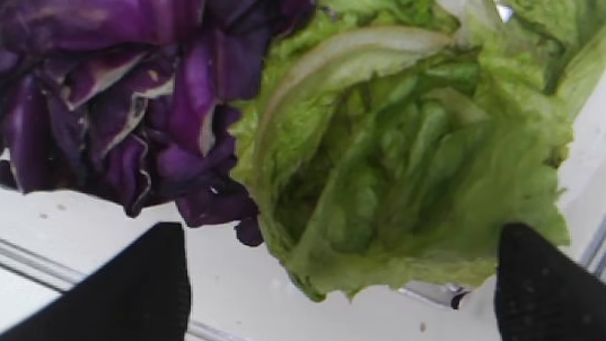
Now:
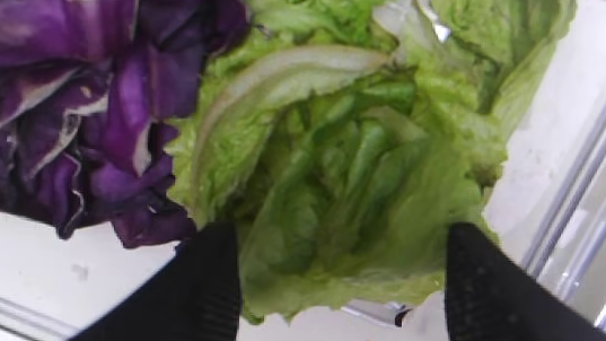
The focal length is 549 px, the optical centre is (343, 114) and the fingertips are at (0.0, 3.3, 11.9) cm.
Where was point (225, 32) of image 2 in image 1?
[289, 15]
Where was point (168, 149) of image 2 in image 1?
[232, 131]
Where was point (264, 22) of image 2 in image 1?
[329, 4]
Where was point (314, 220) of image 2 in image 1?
[374, 201]
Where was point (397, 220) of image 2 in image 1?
[465, 203]
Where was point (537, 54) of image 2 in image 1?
out of view
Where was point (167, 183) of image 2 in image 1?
[229, 164]
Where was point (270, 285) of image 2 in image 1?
[332, 262]
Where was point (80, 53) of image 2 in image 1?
[151, 37]
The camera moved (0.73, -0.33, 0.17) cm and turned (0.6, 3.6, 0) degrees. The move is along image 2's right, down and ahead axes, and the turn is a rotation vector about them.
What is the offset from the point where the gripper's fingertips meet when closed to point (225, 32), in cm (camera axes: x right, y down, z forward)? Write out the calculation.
In image 1: (289, 15)
Lens distortion: small
With the camera's turn undone = (289, 15) rotated by (-0.6, -3.6, 0) degrees = (254, 20)
Disparity in x = 254 − 225 = 29 px
Pixels from centre = 254 − 343 = -89 px
Depth = (focal length × move right − pixels from centre × move ahead) / disparity = (549 × 0.73 − (-89) × 0.17) / 29 = (400.77 − (-15.13)) / 29 = 415.9 / 29 = 14.3 cm
Right of the camera = (x − centre x) × depth / focal length = (225 − 343) × 14.3 / 549 = -3.1 cm
Down from the camera = (y − centre y) × depth / focal length = (32 − 114) × 14.3 / 549 = -2.1 cm
Offset = (right, down, depth) − fingertips = (-3.1, -2.1, 14.3) − (0.0, 3.3, 11.9) = (-3.1, -5.4, 2.4) cm
Is that point where the fingertips would close? no
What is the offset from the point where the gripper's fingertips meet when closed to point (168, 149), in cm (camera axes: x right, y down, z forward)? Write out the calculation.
In image 1: (232, 131)
Lens distortion: small
With the camera's turn undone = (232, 131) rotated by (-0.6, -3.6, 0) degrees = (196, 137)
Disparity in x = 196 − 168 = 28 px
Pixels from centre = 196 − 343 = -147 px
Depth = (focal length × move right − pixels from centre × move ahead) / disparity = (549 × 0.73 − (-147) × 0.17) / 28 = (400.77 − (-24.99)) / 28 = 425.76 / 28 = 15.2 cm
Right of the camera = (x − centre x) × depth / focal length = (168 − 343) × 15.2 / 549 = -4.8 cm
Down from the camera = (y − centre y) × depth / focal length = (149 − 114) × 15.2 / 549 = 1.0 cm
Offset = (right, down, depth) − fingertips = (-4.8, 1.0, 15.2) − (0.0, 3.3, 11.9) = (-4.8, -2.3, 3.3) cm
Is that point where the fingertips would close? no
